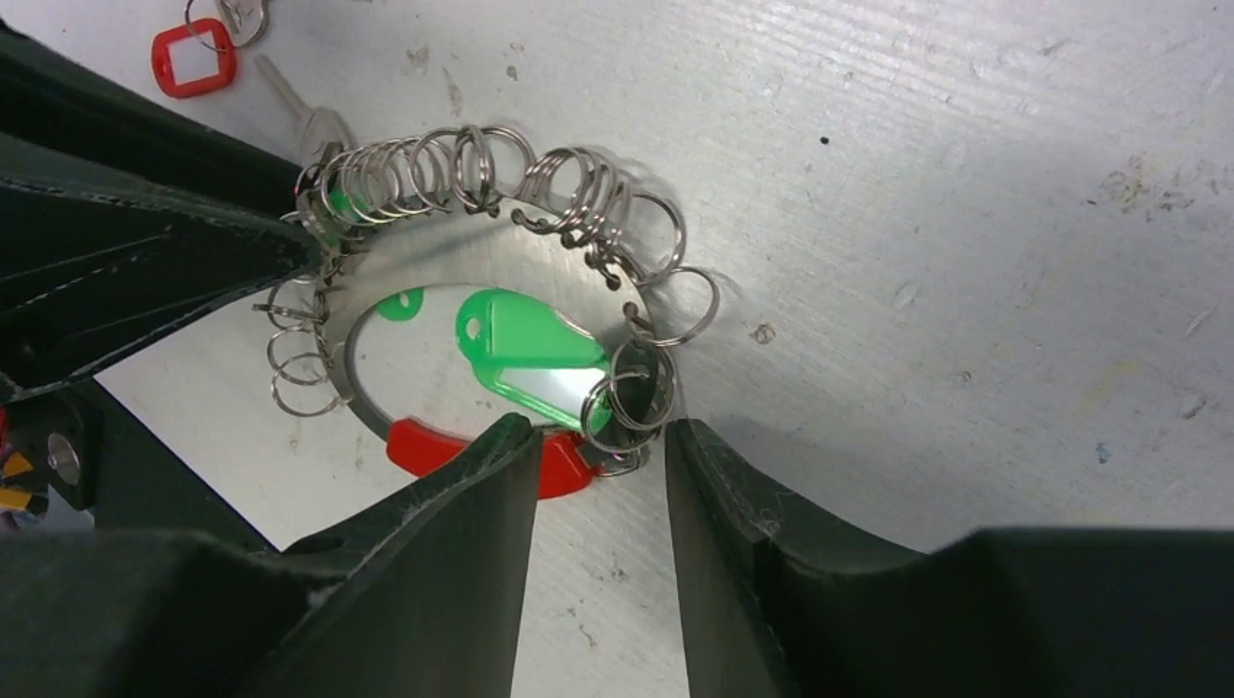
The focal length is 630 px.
Question: To make the centring error on the red-tagged key seen at column 422, row 450 worse, should the camera be rotated right or left?
Answer: right

Question: Which side of the image centre is crowded by the red-tagged key seen at column 422, row 450, left or right?
Answer: left

Question: Reading this image like a line of Arabic text, which would you reach first, the silver key seen at column 319, row 122 or the green tag seen at column 511, row 333?
Answer: the green tag

Question: Which way should the camera pan to bring the silver key seen at column 319, row 122 to the middle of the frame: right or left?
Answer: left

